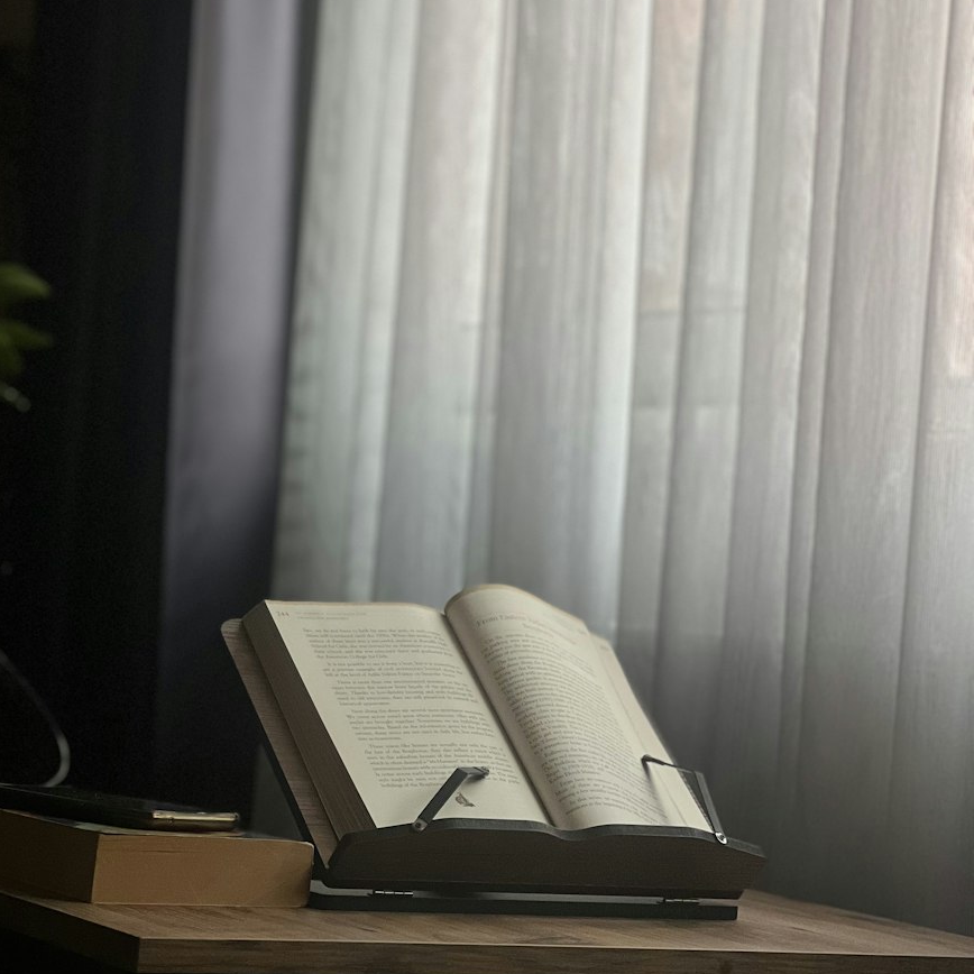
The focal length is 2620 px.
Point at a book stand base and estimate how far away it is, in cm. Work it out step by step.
Location: (518, 903)
Endpoints: (309, 898), (734, 909)
Size in pixels = √((734 - 309)² + (909 - 898)²) = 425 px
True size ≈ 22.0 cm
Distance = focal length · true size / size in pixels = 2620 · 22.0 / 425 = 135.6 cm
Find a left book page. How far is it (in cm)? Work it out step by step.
Location: (385, 714)
Endpoints: (256, 606), (547, 821)
Size in pixels = √((547 - 256)² + (821 - 606)²) = 362 px
True size ≈ 19.2 cm
Distance = focal length · true size / size in pixels = 2620 · 19.2 / 362 = 139.0 cm
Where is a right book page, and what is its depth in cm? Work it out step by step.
Location: (570, 714)
Endpoints: (471, 590), (699, 830)
Size in pixels = √((699 - 471)² + (830 - 590)²) = 331 px
True size ≈ 18.2 cm
Distance = focal length · true size / size in pixels = 2620 · 18.2 / 331 = 144.1 cm
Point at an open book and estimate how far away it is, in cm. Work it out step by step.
Location: (480, 715)
Endpoints: (229, 643), (759, 858)
Size in pixels = √((759 - 229)² + (858 - 643)²) = 572 px
True size ≈ 30.4 cm
Distance = focal length · true size / size in pixels = 2620 · 30.4 / 572 = 139.2 cm
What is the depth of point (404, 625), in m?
1.462
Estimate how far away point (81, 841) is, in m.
1.287
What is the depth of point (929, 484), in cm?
160.9
